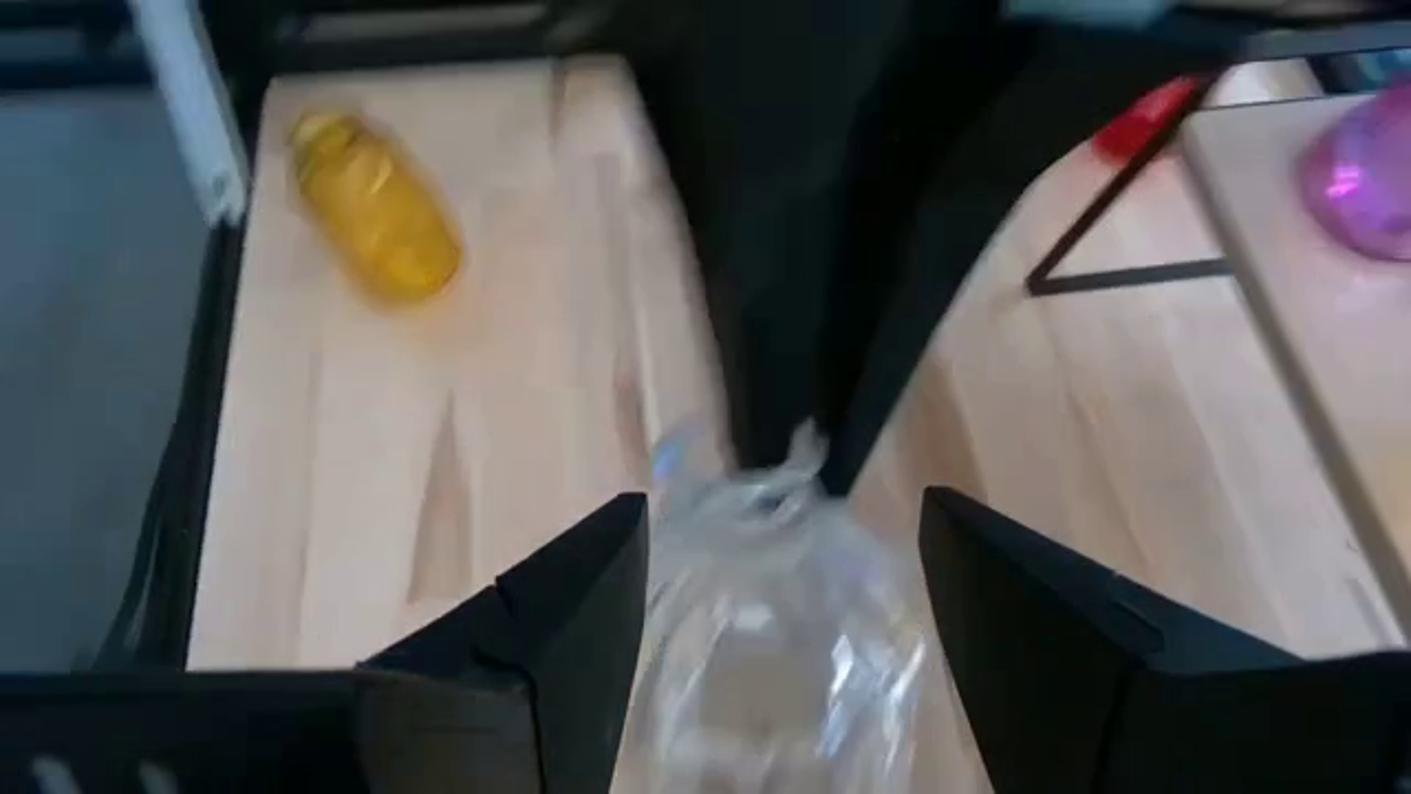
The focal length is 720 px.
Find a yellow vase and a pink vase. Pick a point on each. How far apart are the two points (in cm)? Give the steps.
Yellow vase: at (369, 199), depth ≈ 34.7 cm
Pink vase: at (1354, 166), depth ≈ 26.0 cm
Gap across the image ≈ 40.4 cm
Depth gap = 34.7 - 26.0 = 8.7 cm
Total distance = sqrt(gap across the image^2 + depth gap^2) = sqrt(40.4^2 + 8.7^2) = 41.3 cm
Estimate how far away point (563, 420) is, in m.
0.390
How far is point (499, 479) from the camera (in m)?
0.376
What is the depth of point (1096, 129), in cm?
8.6
